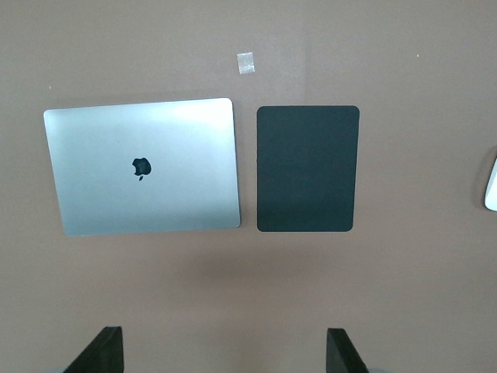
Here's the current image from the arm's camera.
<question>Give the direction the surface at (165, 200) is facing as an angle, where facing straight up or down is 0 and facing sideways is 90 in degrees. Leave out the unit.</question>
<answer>1</answer>
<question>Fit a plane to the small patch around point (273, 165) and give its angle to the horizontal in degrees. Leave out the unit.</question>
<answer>0</answer>
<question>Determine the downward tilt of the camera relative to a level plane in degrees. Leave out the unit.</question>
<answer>81</answer>
